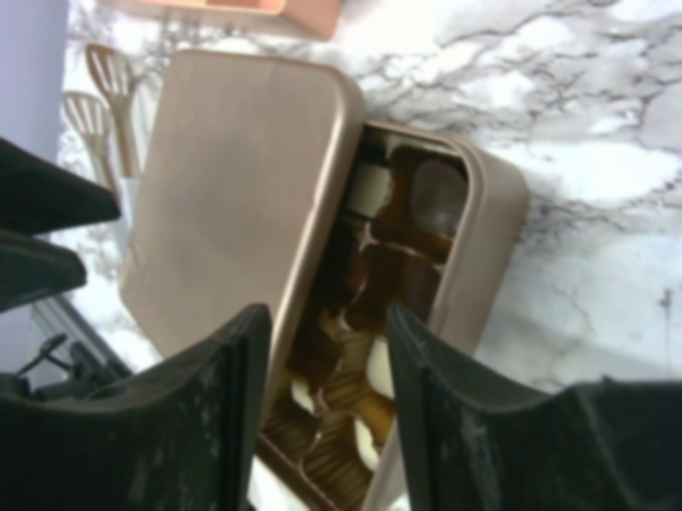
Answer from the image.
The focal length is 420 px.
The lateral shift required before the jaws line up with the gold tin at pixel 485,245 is 6.1 cm to the right.
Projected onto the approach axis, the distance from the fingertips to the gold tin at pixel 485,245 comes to 2.8 cm.
